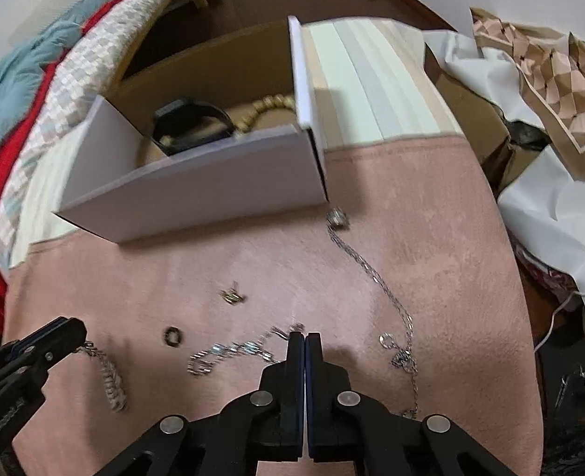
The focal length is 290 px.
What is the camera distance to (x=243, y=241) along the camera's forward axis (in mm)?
183

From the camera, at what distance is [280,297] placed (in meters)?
0.16

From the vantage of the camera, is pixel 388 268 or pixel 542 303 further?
pixel 542 303

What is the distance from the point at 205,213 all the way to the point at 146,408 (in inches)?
5.61

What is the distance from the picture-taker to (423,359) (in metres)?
0.13

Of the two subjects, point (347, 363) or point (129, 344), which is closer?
point (347, 363)

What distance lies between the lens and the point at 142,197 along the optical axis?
152mm

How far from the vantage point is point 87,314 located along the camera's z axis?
0.647 ft

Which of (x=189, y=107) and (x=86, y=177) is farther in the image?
(x=189, y=107)

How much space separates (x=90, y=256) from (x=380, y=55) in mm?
331

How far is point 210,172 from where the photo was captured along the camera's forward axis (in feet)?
0.46

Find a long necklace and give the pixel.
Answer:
(381, 286)

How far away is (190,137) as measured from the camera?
0.23m

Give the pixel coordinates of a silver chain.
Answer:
(231, 352)

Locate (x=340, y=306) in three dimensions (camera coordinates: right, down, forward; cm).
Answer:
(2.6, 3.8, 15.4)

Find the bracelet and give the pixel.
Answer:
[113,382]

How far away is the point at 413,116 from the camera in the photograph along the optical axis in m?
0.19

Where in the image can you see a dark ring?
(173, 336)

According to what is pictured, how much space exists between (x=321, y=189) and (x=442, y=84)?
0.68 metres

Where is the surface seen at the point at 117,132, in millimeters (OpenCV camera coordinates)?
(-159, -100, 215)

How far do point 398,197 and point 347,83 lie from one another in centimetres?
11.9
